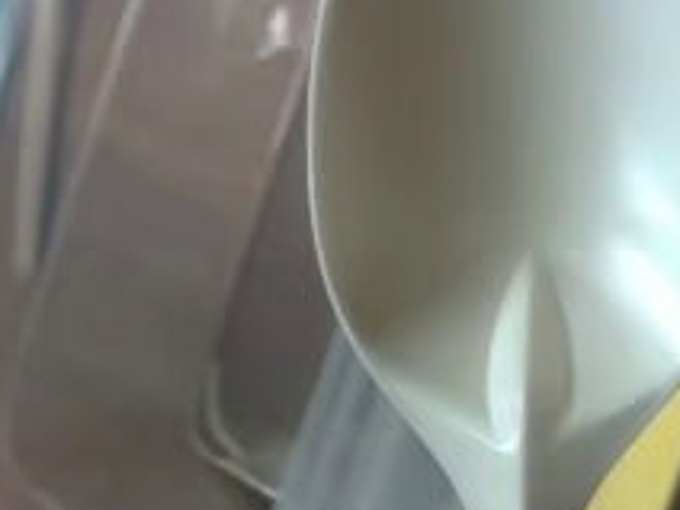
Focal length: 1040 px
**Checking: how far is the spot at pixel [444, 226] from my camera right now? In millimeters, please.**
90 millimeters

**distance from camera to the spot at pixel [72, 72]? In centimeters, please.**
40.4 centimeters

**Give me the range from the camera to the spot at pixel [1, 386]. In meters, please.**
0.299 meters

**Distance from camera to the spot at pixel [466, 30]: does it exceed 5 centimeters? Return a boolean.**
true

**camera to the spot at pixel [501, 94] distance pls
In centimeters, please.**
8.6 centimeters

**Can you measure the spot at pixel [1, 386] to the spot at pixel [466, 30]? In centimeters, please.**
24.2 centimeters

